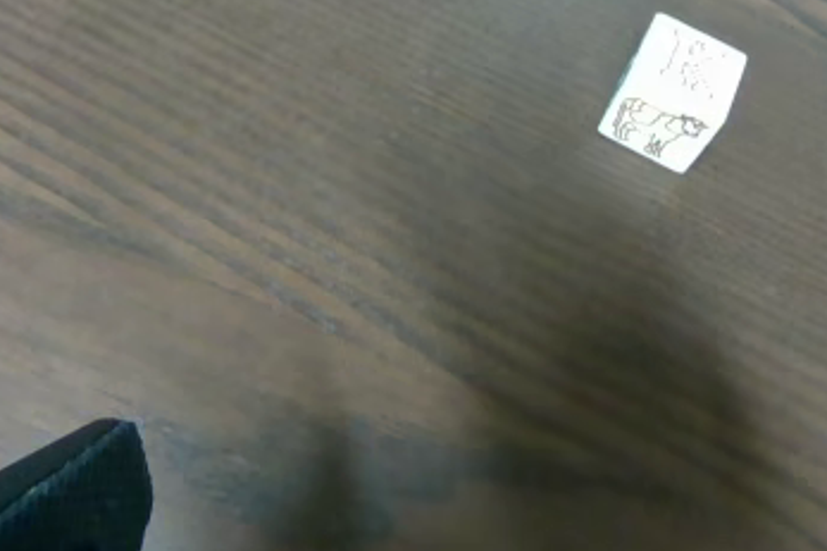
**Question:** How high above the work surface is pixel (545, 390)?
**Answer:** Measured up from the work surface, pixel (545, 390) is at 0 millimeters.

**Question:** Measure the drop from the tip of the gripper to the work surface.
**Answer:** To bring its tips level with the work surface, the hand must descend 91 millimeters.

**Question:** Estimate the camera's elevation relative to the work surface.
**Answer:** The lens's height over the work surface is 188 millimeters.

